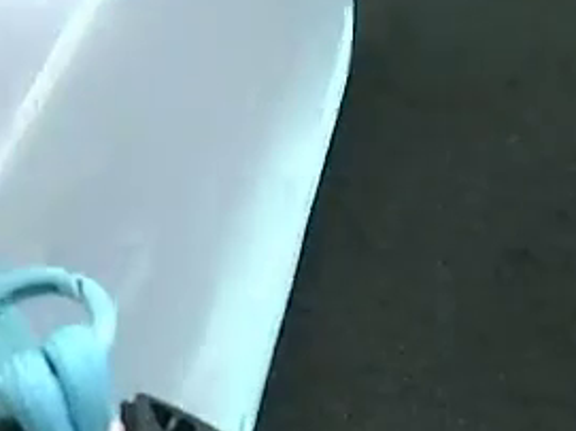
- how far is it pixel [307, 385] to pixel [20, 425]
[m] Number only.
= 0.139
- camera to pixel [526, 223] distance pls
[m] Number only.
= 0.297
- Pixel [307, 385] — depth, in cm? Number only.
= 25.5
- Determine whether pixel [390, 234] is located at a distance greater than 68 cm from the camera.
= nope
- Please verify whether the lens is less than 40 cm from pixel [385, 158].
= yep
